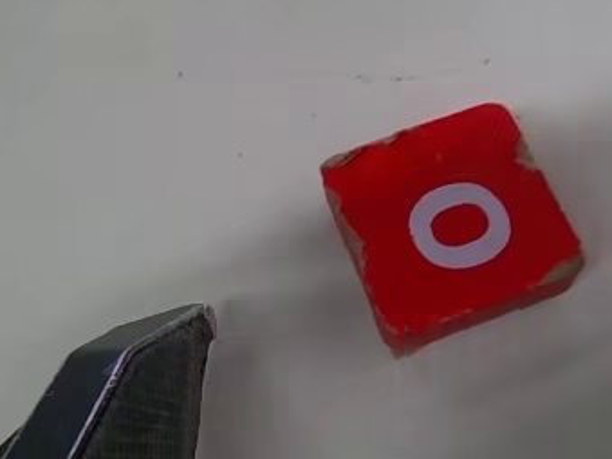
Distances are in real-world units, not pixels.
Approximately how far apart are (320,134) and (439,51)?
27 mm

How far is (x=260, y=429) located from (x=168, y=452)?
25mm

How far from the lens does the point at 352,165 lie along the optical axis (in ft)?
0.357

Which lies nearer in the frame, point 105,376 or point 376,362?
point 105,376

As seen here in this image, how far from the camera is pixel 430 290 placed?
100mm

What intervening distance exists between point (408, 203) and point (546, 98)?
0.038 metres

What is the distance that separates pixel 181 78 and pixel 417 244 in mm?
58

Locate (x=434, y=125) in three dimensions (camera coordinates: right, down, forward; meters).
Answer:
(0.020, -0.016, 0.110)

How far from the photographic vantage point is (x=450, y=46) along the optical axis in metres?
0.131

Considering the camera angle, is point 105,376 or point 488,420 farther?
point 488,420

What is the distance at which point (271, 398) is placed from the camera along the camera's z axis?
10.8 centimetres

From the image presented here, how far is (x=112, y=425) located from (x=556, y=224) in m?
0.066

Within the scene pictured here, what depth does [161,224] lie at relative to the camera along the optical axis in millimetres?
122

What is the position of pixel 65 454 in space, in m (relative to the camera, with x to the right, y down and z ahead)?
(-0.021, 0.020, 0.065)

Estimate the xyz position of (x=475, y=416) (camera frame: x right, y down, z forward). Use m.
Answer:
(0.025, 0.028, 0.103)

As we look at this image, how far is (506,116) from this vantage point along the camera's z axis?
11.0cm

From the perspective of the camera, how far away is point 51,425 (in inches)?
2.67

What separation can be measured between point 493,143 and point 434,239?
0.061 feet

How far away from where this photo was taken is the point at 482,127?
10.9cm

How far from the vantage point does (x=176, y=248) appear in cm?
12.0
